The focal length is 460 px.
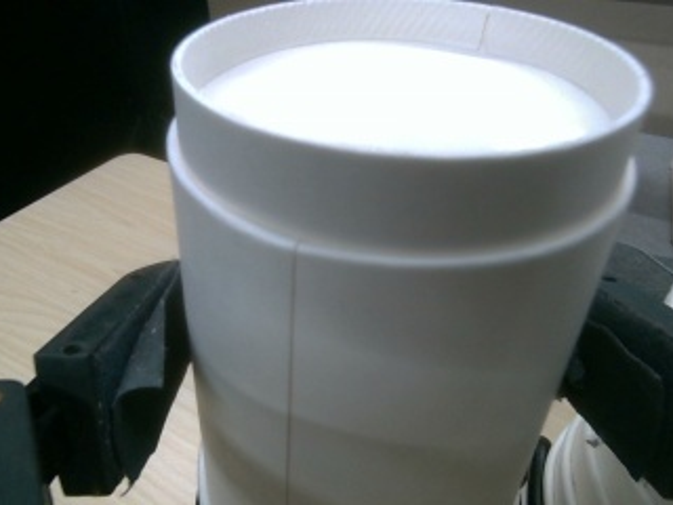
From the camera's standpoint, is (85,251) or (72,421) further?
(85,251)

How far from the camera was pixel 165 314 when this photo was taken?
7.9 cm

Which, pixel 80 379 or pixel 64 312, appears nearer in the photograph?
pixel 80 379

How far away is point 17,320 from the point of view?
36.3 centimetres

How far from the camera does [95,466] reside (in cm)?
6.5

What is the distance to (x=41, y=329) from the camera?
35.6 cm

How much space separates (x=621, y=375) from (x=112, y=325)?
8.2cm

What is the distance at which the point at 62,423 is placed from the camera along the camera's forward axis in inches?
2.49

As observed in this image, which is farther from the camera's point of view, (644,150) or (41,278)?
(644,150)

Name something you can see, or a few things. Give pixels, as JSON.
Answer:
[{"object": "cup", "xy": [402, 285]}]

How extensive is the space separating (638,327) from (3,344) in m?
0.415

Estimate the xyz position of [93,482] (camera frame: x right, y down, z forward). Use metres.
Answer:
(-0.036, 0.034, 0.066)

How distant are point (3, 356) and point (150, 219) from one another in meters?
0.186

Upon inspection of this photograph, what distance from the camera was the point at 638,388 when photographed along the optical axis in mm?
72

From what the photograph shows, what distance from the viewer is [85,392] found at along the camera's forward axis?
62 millimetres

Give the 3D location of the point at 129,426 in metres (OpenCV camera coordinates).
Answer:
(-0.032, 0.026, 0.068)

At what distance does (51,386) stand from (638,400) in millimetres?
88

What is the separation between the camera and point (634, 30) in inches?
46.79
